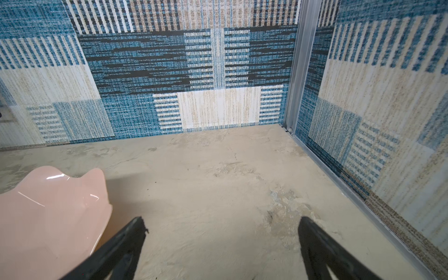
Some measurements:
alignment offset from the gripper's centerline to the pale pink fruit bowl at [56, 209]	Left: 9.9 inches / down: 4.4 inches.
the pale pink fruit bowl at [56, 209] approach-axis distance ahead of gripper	4.4 inches.
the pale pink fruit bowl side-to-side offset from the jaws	Left: 9.9 inches.
